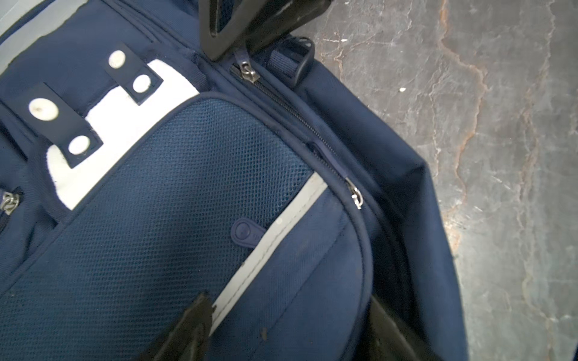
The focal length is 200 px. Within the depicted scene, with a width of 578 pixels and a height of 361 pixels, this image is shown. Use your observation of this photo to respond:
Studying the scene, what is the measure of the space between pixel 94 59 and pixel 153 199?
0.138 metres

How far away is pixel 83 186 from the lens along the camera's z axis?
0.428 feet

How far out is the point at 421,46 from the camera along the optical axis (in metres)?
0.190

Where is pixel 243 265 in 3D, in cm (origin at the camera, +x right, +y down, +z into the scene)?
(-2.1, 3.6, 9.7)

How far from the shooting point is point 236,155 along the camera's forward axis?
11.5 centimetres

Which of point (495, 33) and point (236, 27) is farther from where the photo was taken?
point (495, 33)

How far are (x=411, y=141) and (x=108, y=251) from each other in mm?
220

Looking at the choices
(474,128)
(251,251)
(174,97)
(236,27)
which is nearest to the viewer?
(251,251)

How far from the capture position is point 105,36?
167 mm

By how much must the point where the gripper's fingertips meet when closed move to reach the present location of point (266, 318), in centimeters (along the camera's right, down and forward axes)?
(-0.8, 0.5, -0.4)

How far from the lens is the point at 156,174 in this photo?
0.119 meters

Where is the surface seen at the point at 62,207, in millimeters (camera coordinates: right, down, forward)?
(-143, 14, 128)

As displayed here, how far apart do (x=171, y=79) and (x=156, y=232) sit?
102 mm

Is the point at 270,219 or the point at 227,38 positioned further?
the point at 227,38

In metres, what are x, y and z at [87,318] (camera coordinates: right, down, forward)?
(-0.102, 0.064, 0.103)

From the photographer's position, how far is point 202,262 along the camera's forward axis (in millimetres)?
101

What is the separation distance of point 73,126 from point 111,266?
10.6 centimetres

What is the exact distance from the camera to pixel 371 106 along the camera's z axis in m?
0.182

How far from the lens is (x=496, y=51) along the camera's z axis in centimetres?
17.6

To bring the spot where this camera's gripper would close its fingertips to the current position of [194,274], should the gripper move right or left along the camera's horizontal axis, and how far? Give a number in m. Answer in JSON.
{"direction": "left", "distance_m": 0.045}

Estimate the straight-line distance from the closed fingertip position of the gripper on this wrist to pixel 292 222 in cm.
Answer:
3.4

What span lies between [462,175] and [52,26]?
35.6cm

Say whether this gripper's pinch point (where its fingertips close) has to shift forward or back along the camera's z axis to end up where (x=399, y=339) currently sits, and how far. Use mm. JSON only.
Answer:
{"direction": "back", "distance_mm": 31}

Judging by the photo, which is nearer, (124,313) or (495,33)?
(124,313)

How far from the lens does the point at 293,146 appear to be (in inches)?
4.32

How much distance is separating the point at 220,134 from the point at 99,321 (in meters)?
0.109

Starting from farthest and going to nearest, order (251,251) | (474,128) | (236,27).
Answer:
(474,128) → (236,27) → (251,251)
